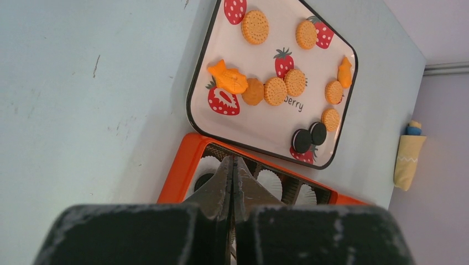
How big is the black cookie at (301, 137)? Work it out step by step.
Real size ≈ 4.6 cm
Opposite edges: (301, 128), (301, 153)
Apparent size = 153 − 128 = 25 px
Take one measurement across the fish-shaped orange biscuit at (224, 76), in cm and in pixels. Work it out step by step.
Real size ≈ 6.0 cm
Opposite edges: (210, 66), (245, 90)
Apparent size = √((245 − 210)² + (90 − 66)²) = 42 px
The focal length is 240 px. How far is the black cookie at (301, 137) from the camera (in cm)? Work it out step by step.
Depth = focal length × real size / apparent size = 240 × 4.6 / 25 = 44.2 cm
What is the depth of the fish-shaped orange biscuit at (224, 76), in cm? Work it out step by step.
Depth = focal length × real size / apparent size = 240 × 6.0 / 42 = 34.3 cm
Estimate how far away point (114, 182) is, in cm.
28.1
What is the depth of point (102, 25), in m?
0.252
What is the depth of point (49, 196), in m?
0.247
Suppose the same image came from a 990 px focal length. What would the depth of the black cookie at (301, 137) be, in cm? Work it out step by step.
Depth = focal length × real size / apparent size = 990 × 4.6 / 25 = 182.2 cm
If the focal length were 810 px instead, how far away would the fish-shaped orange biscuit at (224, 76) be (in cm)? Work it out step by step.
Depth = focal length × real size / apparent size = 810 × 6.0 / 42 = 115.7 cm
